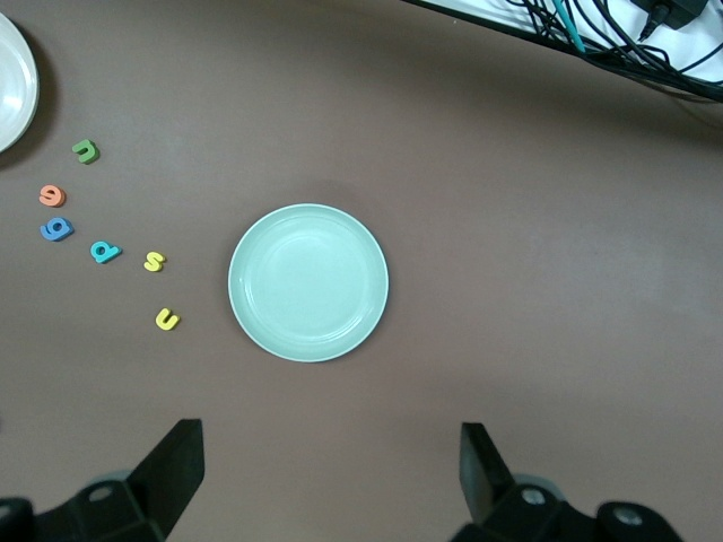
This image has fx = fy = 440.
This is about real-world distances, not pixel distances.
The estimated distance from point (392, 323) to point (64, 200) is 44.7 centimetres.
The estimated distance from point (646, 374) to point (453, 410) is 27.4 centimetres.
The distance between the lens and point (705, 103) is 58.5 centimetres.
